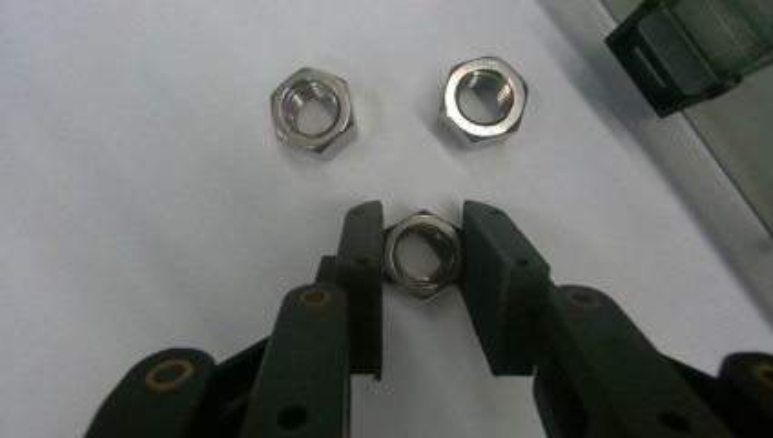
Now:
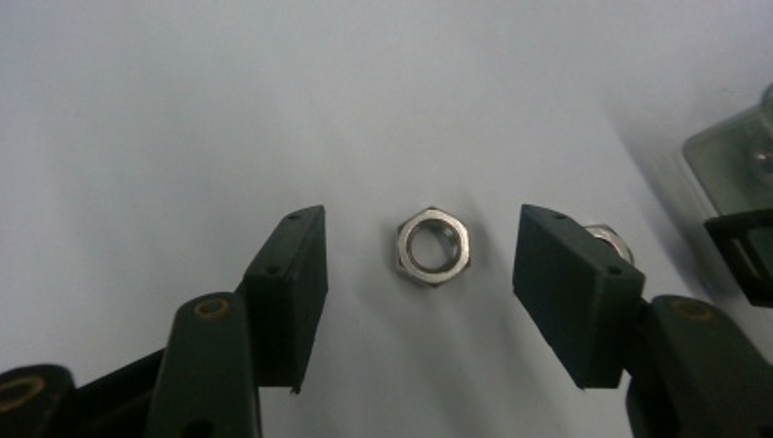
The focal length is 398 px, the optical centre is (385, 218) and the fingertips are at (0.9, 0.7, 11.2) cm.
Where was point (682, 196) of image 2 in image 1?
[584, 20]
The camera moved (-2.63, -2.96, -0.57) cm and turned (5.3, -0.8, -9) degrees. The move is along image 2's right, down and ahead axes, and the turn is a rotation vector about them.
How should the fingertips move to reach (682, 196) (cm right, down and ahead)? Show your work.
Match in image 1: (584, 20)
Lens distortion: small
With the camera's turn undone = (584, 20) rotated by (-5.3, 0.8, 9) degrees = (608, 95)
Parallax in y = 95 - 196 = -101 px
Pixels from centre = 95 - 218 = -123 px
Depth = (focal length * move down - pixels from centre * move ahead) / parallax = (398 * (-2.96) - (-123) * (-0.57)) / (-101) = (-1178.08 - 70.11) / (-101) = -1248.19 / (-101) = 12.4 cm
Right of the camera = (x - centre x) * depth / focal length = (682 - 385) * 12.4 / 398 = 9.3 cm
Down from the camera = (y - centre y) * depth / focal length = (196 - 218) * 12.4 / 398 = -0.7 cm
From the fingertips = (right, down, depth) - fingertips = (9.3, -0.7, 12.4) - (0.9, 0.7, 11.2) = (8.4, -1.4, 1.2) cm
Would closing now pinch that exact spot? no
